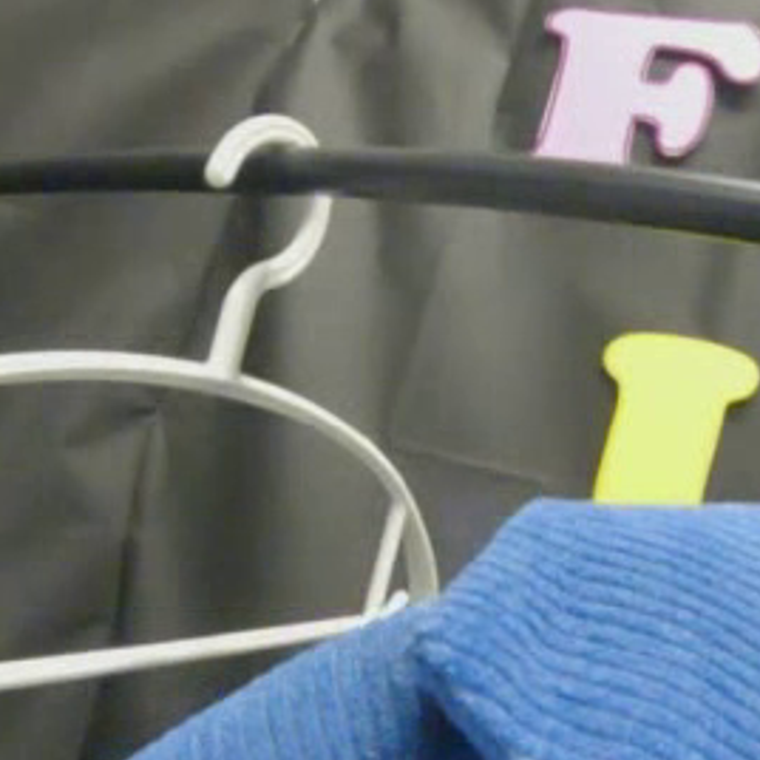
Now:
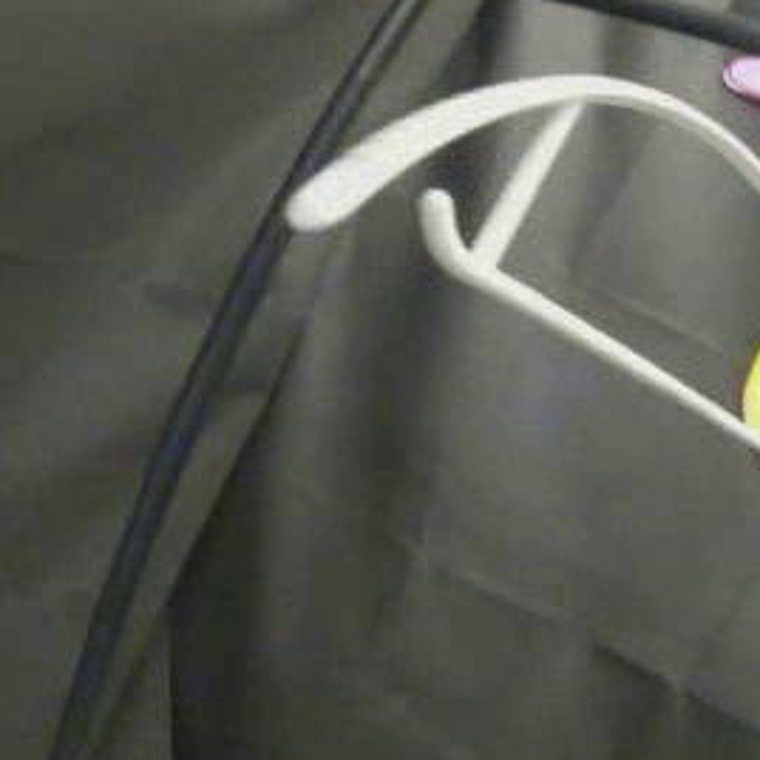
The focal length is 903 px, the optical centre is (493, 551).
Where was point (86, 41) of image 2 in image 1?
out of view
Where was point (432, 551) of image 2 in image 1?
hidden
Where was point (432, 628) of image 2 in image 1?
out of view
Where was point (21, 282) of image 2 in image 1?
out of view
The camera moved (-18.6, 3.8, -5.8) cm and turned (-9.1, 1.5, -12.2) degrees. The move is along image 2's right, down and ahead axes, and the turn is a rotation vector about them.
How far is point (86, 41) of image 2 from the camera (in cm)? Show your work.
Match in image 1: out of view, so can't triangulate
Estimated depth ~ 63.1 cm
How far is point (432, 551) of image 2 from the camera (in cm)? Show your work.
Match in image 1: hidden, so can't triangulate
Estimated depth ~ 101.2 cm
